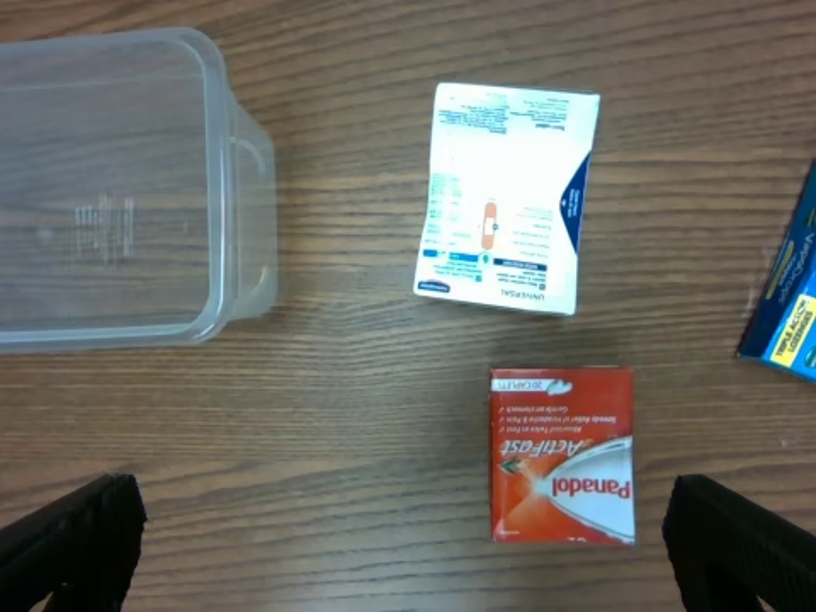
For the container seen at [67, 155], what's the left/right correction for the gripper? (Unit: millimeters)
left by 208 millimeters

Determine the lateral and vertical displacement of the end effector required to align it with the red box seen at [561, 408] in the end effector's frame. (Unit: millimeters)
right by 81 millimeters and down by 91 millimeters

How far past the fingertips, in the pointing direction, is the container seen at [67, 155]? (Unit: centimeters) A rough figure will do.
~28 centimeters

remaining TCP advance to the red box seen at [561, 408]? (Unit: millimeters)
~157 millimeters

